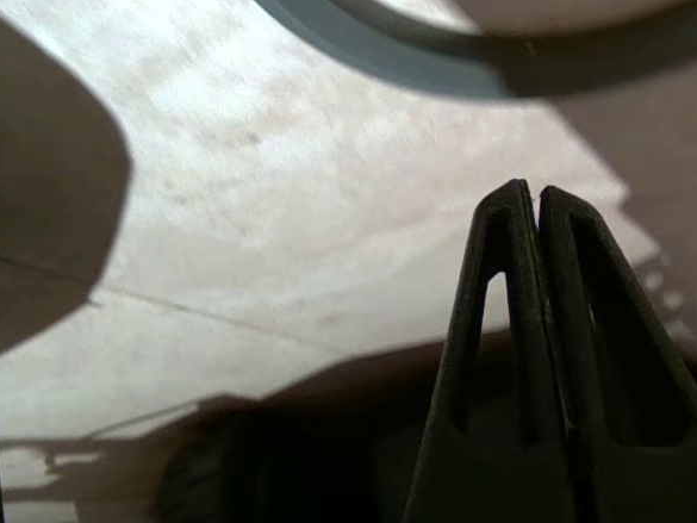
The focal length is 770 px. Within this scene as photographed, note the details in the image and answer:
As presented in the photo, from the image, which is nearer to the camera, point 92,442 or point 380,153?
point 380,153

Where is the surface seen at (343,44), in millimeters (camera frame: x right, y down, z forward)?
(-1, -71, 253)

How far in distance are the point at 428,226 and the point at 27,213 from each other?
0.176m

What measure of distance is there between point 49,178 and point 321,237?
12.1cm

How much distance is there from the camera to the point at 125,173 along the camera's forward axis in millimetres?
288

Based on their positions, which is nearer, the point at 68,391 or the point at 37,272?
the point at 37,272

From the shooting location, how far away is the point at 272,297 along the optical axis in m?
0.404

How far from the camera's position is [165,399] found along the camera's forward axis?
1.595 feet

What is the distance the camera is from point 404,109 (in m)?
0.292

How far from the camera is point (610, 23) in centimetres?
27.6

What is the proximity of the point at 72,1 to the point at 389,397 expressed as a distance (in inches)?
17.32

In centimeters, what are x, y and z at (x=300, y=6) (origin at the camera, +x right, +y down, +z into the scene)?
(-1.4, -7.7, 23.4)

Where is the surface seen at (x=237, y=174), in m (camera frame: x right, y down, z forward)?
(-0.041, -0.034, 0.306)

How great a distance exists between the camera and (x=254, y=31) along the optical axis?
0.792ft

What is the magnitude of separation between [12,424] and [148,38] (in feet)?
0.997

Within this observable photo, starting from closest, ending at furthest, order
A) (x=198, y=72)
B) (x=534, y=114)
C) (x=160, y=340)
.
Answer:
(x=198, y=72)
(x=534, y=114)
(x=160, y=340)

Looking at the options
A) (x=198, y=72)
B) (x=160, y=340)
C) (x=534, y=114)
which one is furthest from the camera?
(x=160, y=340)

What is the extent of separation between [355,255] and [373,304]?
6.8cm

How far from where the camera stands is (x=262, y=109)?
275 mm

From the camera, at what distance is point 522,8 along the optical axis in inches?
10.17

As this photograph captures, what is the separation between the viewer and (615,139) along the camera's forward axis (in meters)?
0.354

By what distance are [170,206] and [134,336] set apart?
11.3cm

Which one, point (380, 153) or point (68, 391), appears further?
point (68, 391)
